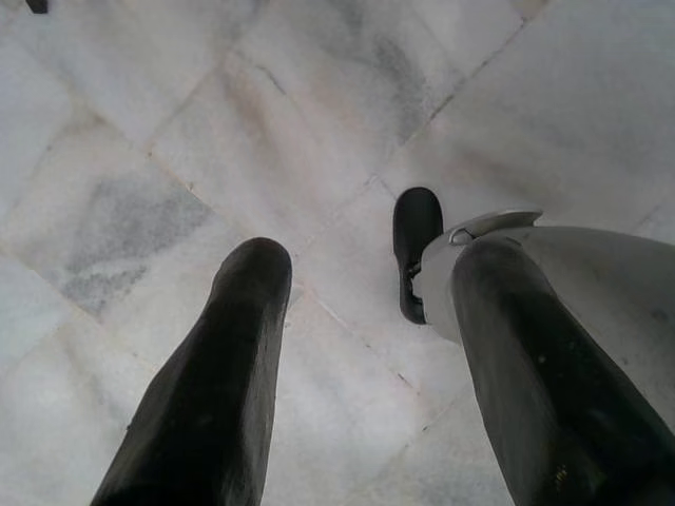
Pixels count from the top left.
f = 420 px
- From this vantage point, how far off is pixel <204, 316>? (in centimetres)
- Approx. 7.3 centimetres
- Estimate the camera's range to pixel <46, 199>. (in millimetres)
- Approx. 599 millimetres
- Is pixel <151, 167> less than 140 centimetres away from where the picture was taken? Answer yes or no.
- Yes
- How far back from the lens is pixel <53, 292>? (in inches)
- Approx. 24.8 inches
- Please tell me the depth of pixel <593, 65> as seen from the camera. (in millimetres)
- Approx. 555 millimetres
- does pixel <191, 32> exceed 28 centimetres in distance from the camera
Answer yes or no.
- Yes
